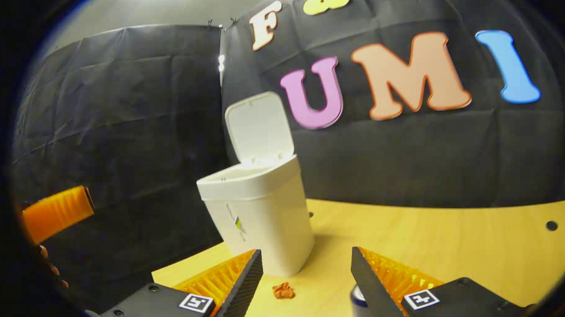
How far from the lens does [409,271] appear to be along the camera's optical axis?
0.290ft

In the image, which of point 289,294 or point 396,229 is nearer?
point 289,294

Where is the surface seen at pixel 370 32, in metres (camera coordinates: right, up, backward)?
(0.300, 0.542, -0.562)

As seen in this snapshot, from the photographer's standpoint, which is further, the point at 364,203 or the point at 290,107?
the point at 290,107

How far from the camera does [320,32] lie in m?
0.706

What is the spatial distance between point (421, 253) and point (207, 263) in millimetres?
564

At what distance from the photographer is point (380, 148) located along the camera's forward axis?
0.648m

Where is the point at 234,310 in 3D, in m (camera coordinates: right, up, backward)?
(-0.028, -0.086, -0.074)

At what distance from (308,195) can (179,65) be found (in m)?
1.154

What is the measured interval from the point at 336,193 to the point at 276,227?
510 millimetres

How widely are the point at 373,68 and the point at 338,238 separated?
63.9 centimetres

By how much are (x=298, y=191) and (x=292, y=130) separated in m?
0.508

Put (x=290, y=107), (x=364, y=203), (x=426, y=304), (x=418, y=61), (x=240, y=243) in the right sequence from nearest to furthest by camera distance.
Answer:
1. (x=426, y=304)
2. (x=240, y=243)
3. (x=418, y=61)
4. (x=364, y=203)
5. (x=290, y=107)

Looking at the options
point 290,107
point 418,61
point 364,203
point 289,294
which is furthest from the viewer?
point 290,107

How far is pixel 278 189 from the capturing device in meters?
0.383

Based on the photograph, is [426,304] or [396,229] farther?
[396,229]

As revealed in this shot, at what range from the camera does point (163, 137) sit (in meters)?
0.959

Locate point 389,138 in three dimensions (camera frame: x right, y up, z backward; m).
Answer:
(0.357, 0.086, -0.619)

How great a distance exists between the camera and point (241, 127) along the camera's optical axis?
56.2cm

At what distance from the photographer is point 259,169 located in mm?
539

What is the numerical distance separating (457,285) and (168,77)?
1.355 metres

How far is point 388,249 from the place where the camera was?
14.92 inches

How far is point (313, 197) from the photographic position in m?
0.905
